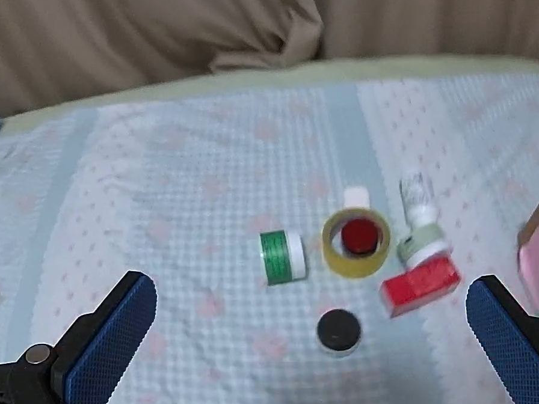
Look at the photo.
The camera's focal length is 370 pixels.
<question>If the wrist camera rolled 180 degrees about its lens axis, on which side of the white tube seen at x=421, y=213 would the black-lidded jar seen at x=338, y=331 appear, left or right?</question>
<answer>right</answer>
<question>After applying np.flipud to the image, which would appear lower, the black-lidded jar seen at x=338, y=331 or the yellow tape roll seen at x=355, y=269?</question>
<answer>the yellow tape roll</answer>
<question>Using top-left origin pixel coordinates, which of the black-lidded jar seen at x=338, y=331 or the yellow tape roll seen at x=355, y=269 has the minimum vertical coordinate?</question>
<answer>the yellow tape roll</answer>
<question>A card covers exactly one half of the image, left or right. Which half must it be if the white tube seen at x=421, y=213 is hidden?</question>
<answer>right</answer>
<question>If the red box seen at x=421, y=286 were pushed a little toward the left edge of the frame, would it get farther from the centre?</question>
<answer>no</answer>
